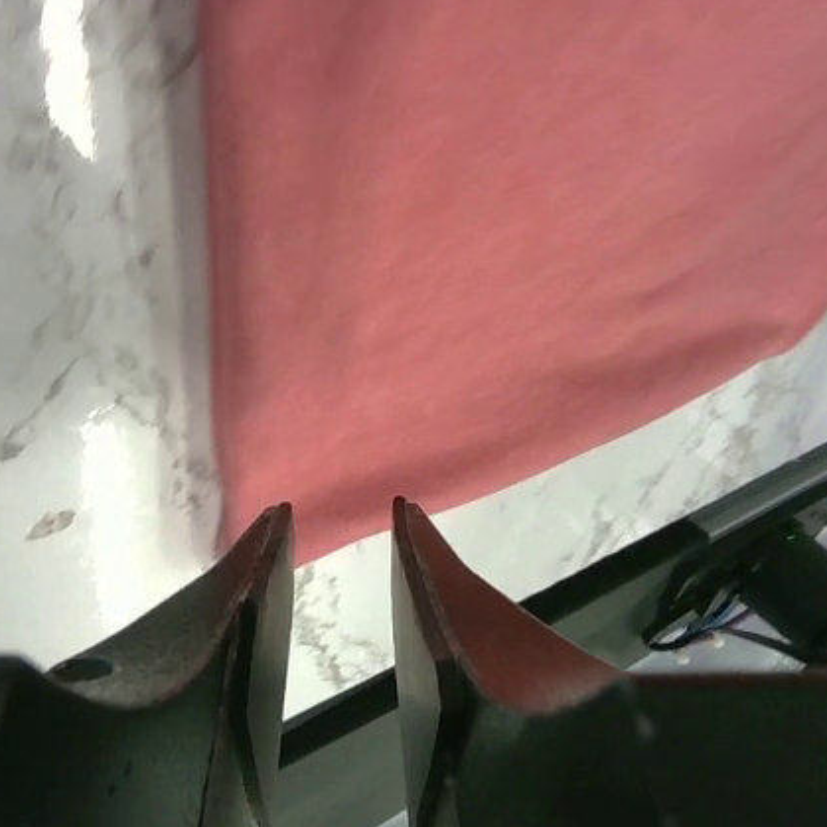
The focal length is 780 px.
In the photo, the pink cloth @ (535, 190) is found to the right of the gripper.
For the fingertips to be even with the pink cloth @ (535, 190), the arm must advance 0.078 meters.
